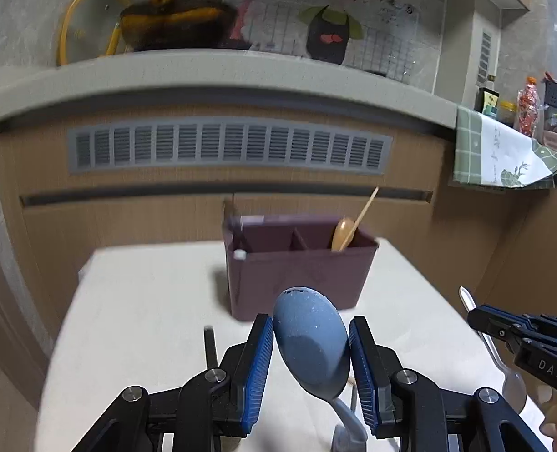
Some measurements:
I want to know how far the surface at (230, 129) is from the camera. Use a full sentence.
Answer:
The surface at (230, 129) lies at roughly 43.2 centimeters from the camera.
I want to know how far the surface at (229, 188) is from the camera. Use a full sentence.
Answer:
The surface at (229, 188) lies at roughly 48.4 centimeters from the camera.
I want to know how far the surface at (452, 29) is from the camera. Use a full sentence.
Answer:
The surface at (452, 29) lies at roughly 84.1 centimeters from the camera.
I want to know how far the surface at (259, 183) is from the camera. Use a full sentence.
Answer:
The surface at (259, 183) lies at roughly 49.0 centimeters from the camera.
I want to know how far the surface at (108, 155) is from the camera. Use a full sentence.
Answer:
The surface at (108, 155) lies at roughly 39.5 centimeters from the camera.
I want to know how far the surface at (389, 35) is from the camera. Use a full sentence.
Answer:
The surface at (389, 35) lies at roughly 89.6 centimeters from the camera.
